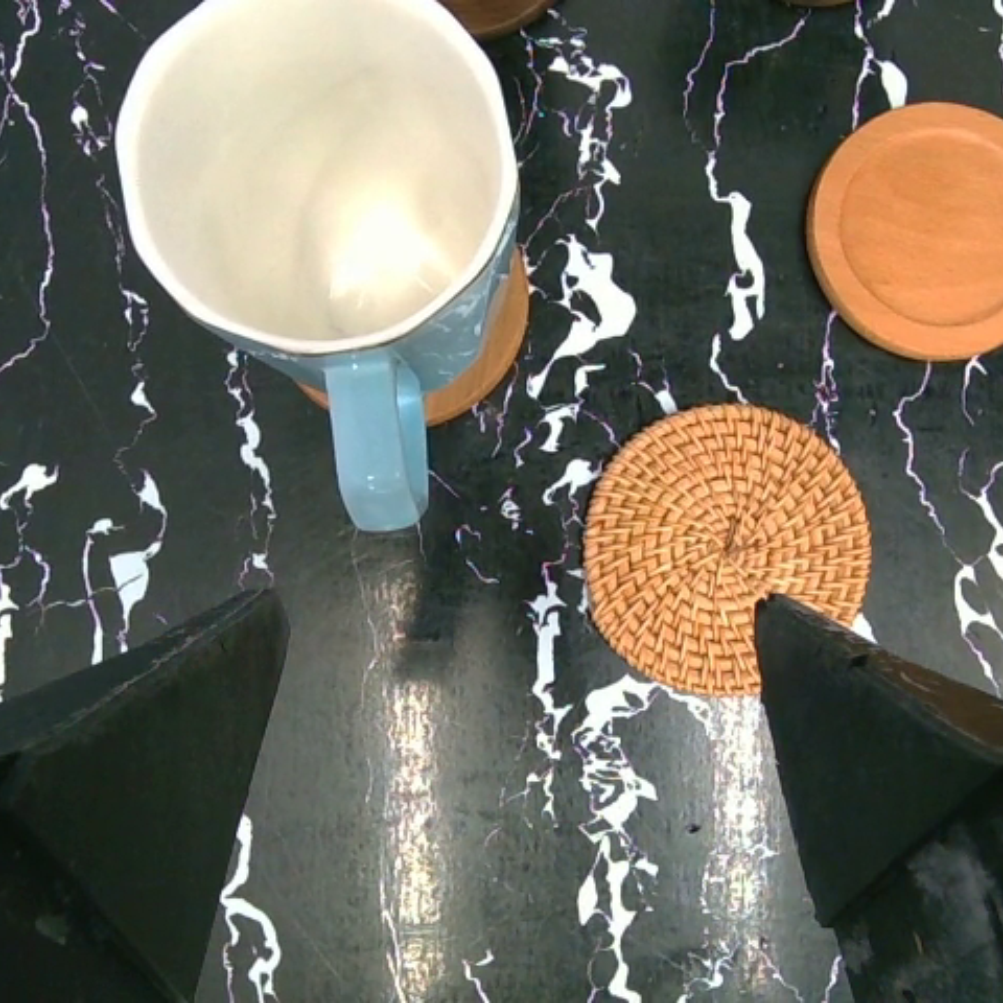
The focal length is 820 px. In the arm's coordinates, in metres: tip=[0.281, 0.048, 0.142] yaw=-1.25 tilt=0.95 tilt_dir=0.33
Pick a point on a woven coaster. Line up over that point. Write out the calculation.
Woven coaster: at (726, 506)
Spot straight below the gripper: (521, 598)
Gap right in the image ≈ 0.069 m
Gap up in the image ≈ 0.032 m
Image right, in the arm's axes = (cos(yaw), sin(yaw)) = (cos(-1.25), sin(-1.25)) = (0.315, -0.949)
Image up, in the arm's axes = (-sin(yaw), cos(yaw)) = (0.949, 0.315)
Move = gap right × image right + gap up × image up = 0.069 × (0.315, -0.949) + 0.032 × (0.949, 0.315) = (0.052, -0.055) m
Target = tip + move = (0.281, 0.048) + (0.052, -0.055) = (0.333, -0.007) m
Length of the move = √(0.052² + (-0.055)²) = 0.076 m
Lined up before the move (within 0.02 m)? 0.076 ≥ 0.02, so no
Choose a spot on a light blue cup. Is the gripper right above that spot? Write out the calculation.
Light blue cup: at (318, 161)
Spot straight below the gripper: (521, 598)
Gap right in the image ≈ -0.059 m
Gap up in the image ≈ 0.126 m
Image right, in the arm's axes = (cos(yaw), sin(yaw)) = (cos(-1.25), sin(-1.25)) = (0.315, -0.949)
Image up, in the arm's axes = (-sin(yaw), cos(yaw)) = (0.949, 0.315)
Move = gap right × image right + gap up × image up = -0.059 × (0.315, -0.949) + 0.126 × (0.949, 0.315) = (0.101, 0.096) m
Target = tip + move = (0.281, 0.048) + (0.101, 0.096) = (0.382, 0.144) m
Length of the move = √(0.101² + 0.096²) = 0.139 m
Lined up (within 0.02 m)? 0.139 ≥ 0.02, so no
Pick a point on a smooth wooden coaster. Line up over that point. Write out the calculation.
Smooth wooden coaster: at (448, 402)
Spot straight below the gripper: (521, 598)
Gap right in the image ≈ -0.025 m
Gap up in the image ≈ 0.066 m
Image right, in the arm's axes = (cos(yaw), sin(yaw)) = (cos(-1.25), sin(-1.25)) = (0.315, -0.949)
Image up, in the arm's axes = (-sin(yaw), cos(yaw)) = (0.949, 0.315)
Move = gap right × image right + gap up × image up = -0.025 × (0.315, -0.949) + 0.066 × (0.949, 0.315) = (0.055, 0.045) m
Target = tip + move = (0.281, 0.048) + (0.055, 0.045) = (0.336, 0.093) m
Length of the move = √(0.055² + 0.045²) = 0.071 m
Lined up before the move (within 0.02 m)? 0.071 ≥ 0.02, so no
